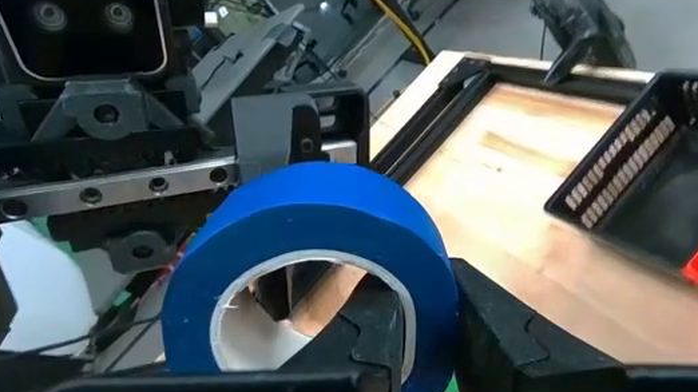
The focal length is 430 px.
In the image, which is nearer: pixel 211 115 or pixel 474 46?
pixel 211 115

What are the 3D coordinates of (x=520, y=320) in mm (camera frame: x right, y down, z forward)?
(29, 21, 70)

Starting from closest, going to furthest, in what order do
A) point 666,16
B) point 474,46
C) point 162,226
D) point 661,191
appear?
1. point 162,226
2. point 661,191
3. point 666,16
4. point 474,46

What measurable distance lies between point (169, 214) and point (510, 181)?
0.367 metres

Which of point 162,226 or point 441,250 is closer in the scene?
point 441,250

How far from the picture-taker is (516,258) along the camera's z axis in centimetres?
38.6

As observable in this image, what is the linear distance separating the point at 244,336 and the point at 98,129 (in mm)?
97

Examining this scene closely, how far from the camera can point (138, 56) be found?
159 millimetres

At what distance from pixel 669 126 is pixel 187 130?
1.230 ft

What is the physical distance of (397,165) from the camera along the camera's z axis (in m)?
0.588

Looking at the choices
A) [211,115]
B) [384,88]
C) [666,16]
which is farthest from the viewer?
[384,88]

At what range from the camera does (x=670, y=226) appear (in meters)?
0.307

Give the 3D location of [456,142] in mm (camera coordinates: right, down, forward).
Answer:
(140, -69, 551)

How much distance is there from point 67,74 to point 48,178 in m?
0.036

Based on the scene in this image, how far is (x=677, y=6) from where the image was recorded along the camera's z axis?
5.166 feet

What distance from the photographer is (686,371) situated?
0.034 m

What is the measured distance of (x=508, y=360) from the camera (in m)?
0.059

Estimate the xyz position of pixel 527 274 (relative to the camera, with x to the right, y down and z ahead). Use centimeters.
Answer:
(15.8, 7.0, 36.8)

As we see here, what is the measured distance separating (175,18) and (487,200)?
0.368 m

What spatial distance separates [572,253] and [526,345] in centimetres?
33.4

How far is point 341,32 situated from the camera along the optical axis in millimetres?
3991

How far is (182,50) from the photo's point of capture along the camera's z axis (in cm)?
16.7

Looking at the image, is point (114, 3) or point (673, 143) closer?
point (114, 3)
